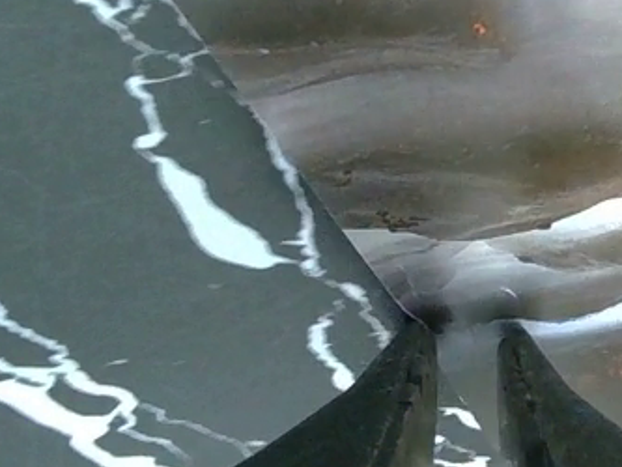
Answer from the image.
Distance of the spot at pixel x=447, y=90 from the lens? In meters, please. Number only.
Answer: 0.105
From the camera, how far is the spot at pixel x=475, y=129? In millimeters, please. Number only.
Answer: 110
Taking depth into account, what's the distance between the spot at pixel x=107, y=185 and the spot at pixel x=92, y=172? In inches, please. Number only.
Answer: 0.1
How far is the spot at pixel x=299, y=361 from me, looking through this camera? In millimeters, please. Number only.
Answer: 151
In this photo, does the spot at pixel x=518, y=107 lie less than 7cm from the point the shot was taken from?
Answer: nope
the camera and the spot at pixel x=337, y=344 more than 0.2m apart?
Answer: nope
